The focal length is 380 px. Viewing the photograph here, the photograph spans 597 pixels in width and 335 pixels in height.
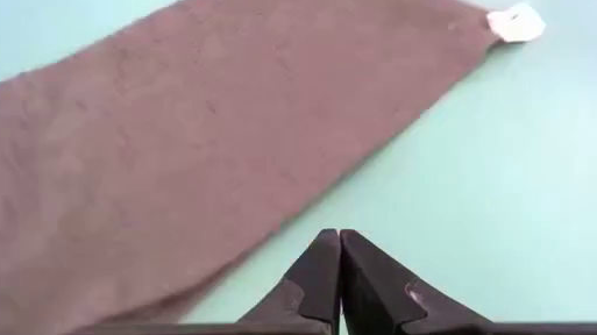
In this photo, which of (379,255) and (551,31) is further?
(551,31)

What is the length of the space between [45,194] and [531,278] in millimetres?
303

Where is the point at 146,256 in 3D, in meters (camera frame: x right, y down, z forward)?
(-0.089, 0.052, 0.217)

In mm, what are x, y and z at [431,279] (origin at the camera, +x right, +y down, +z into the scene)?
(78, 66, 216)

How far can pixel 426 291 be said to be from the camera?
0.221 ft

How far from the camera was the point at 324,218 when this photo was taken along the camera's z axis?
0.783 feet

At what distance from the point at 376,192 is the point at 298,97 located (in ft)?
0.32

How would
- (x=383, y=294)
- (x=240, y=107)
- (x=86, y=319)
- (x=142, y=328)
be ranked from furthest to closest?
(x=240, y=107) → (x=86, y=319) → (x=383, y=294) → (x=142, y=328)

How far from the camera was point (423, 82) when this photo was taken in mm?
315

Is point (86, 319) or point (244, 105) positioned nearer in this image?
point (86, 319)

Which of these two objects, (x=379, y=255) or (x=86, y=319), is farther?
(x=86, y=319)

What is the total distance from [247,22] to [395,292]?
0.31 meters

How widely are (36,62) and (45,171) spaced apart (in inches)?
5.10

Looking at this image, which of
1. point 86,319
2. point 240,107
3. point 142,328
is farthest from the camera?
point 240,107

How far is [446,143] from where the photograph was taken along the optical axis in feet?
0.92

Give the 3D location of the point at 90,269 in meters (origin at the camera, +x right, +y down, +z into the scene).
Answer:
(-0.119, 0.058, 0.213)

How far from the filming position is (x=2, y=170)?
0.25m

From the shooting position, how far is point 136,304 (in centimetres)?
20.1

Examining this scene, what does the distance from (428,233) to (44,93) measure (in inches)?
11.74

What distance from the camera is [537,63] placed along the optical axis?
0.34 meters

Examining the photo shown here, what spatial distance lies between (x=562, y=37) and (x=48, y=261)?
0.46 m

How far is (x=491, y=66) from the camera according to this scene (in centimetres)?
33.2

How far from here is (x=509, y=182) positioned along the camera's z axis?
0.26m
